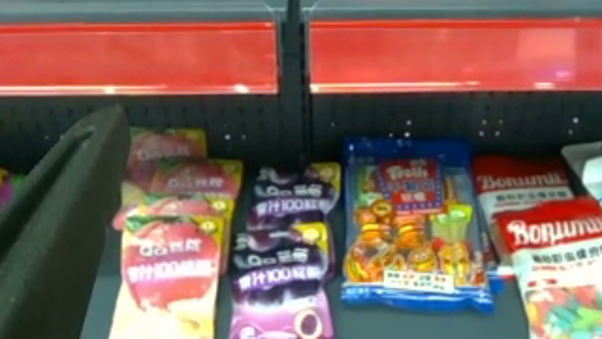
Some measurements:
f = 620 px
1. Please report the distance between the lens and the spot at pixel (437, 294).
63.6 centimetres.
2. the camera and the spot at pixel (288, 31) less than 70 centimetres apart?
Yes.
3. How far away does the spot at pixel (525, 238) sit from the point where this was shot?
66.7 centimetres.
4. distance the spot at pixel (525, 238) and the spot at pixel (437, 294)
12.2 centimetres.
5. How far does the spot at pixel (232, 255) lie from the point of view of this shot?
69.8 centimetres.
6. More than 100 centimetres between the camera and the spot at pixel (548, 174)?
No.
